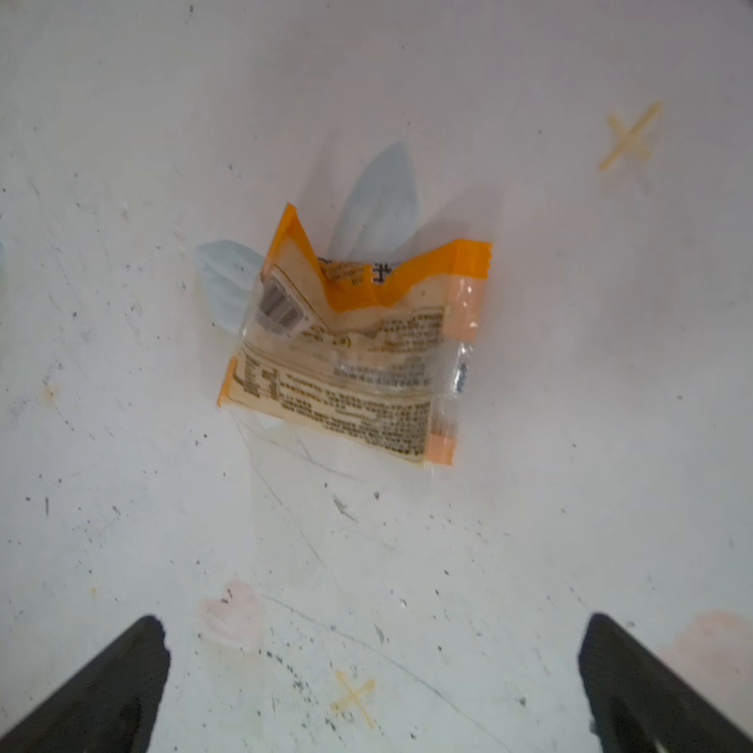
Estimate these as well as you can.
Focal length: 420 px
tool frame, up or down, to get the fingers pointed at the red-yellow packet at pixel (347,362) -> Shift up.
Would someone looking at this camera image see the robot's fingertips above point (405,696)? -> Yes.
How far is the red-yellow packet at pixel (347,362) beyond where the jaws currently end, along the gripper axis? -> Looks like 2.8 inches.
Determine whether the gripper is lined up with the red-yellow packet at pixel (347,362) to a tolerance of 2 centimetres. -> No
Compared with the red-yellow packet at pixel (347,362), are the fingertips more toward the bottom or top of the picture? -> The fingertips are nearer the bottom of the picture than the red-yellow packet at pixel (347,362).
